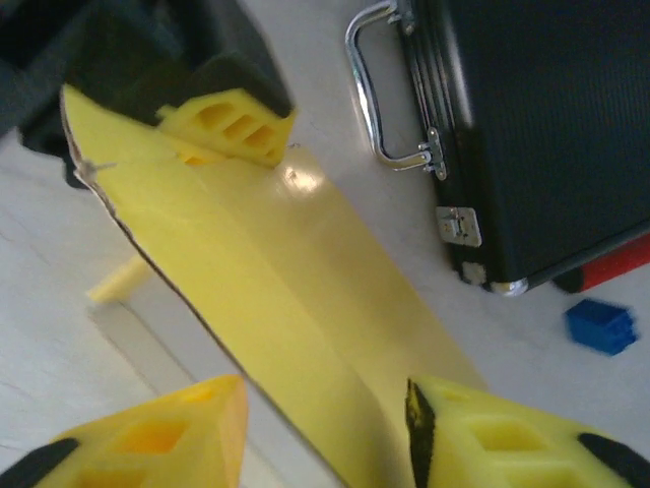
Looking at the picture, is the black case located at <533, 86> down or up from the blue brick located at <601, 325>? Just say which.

Up

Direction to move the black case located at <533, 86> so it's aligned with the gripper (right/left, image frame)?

Left

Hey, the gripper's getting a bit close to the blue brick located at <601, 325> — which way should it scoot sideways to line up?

Right

